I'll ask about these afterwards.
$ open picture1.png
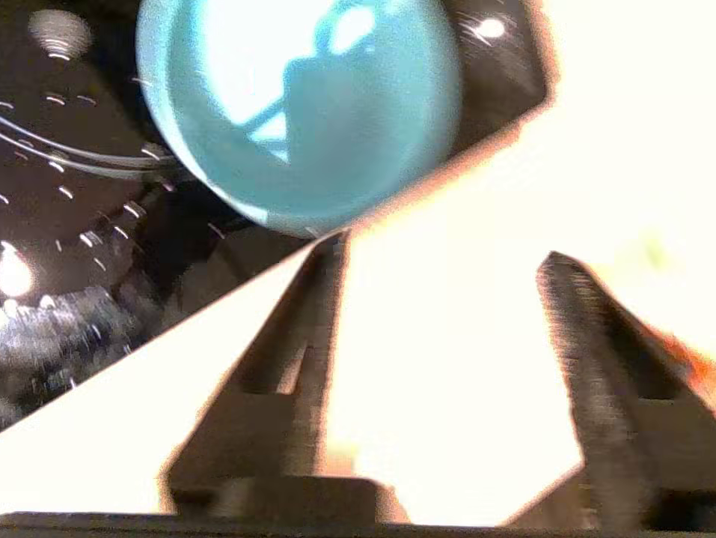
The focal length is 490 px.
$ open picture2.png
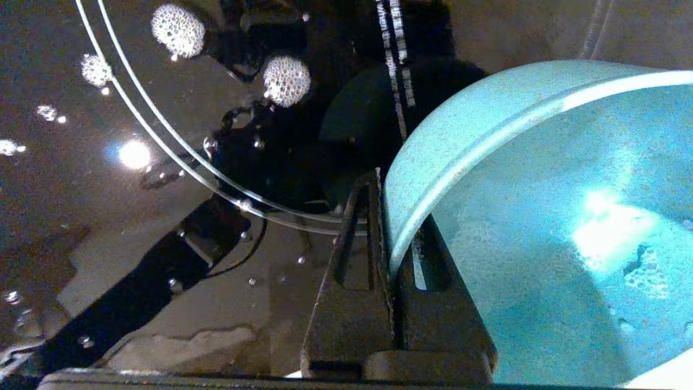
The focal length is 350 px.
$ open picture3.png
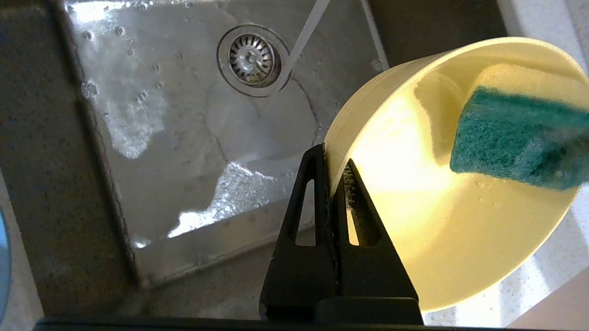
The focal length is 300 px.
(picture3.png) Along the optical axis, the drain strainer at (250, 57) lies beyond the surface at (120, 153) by 0.076 meters.
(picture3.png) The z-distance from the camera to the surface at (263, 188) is 0.440 meters.
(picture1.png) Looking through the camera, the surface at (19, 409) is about 0.262 meters away.
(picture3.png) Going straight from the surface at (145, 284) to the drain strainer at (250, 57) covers 0.349 meters.
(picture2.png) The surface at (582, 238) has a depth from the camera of 0.162 meters.
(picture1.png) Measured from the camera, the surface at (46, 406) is 0.265 meters away.
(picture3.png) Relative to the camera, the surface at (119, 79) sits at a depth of 0.391 meters.
